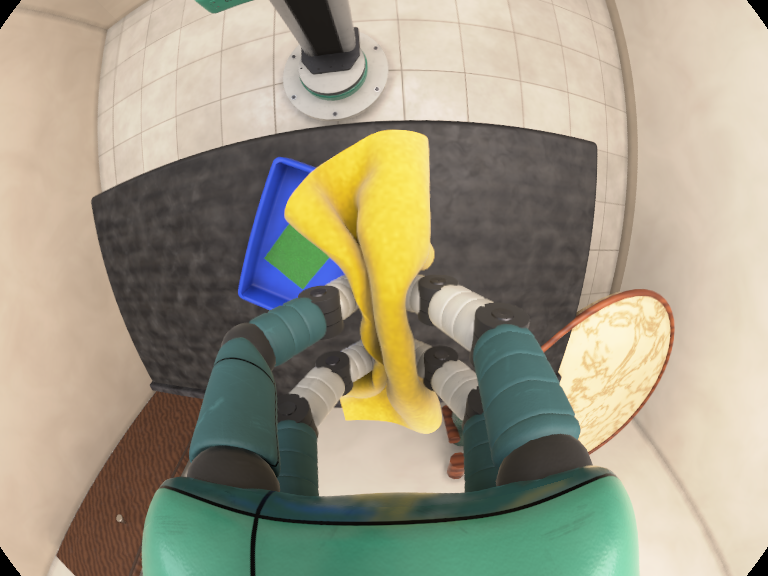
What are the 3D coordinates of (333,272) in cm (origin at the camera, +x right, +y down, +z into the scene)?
(-10.5, -3.2, 57.6)

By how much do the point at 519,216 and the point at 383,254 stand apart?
543 millimetres

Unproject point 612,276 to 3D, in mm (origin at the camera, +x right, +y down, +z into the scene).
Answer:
(1521, -77, 1423)

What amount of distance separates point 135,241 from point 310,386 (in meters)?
0.782

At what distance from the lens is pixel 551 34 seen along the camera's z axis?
2.811ft

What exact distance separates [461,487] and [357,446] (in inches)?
22.99

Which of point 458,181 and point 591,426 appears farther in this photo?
point 591,426

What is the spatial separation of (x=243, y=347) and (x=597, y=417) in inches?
53.29

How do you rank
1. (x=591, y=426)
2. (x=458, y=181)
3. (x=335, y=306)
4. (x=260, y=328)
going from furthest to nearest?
(x=591, y=426), (x=458, y=181), (x=335, y=306), (x=260, y=328)

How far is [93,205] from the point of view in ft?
1.561

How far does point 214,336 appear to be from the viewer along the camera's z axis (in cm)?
64.5

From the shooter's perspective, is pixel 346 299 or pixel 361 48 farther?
pixel 361 48

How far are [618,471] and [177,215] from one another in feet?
6.849

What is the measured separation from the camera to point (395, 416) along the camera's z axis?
0.560ft

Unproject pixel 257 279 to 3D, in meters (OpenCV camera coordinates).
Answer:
(-0.281, -0.019, 0.578)

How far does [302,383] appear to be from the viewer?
4.33 inches

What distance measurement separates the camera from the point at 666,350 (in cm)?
74.5

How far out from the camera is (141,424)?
1.202 metres

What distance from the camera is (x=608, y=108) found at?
1003 mm

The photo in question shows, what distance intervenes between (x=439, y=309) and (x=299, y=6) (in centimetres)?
91.9

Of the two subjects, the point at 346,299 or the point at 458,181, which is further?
the point at 458,181

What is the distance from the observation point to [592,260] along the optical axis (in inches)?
54.27

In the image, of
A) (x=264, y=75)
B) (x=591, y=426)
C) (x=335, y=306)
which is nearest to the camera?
(x=335, y=306)
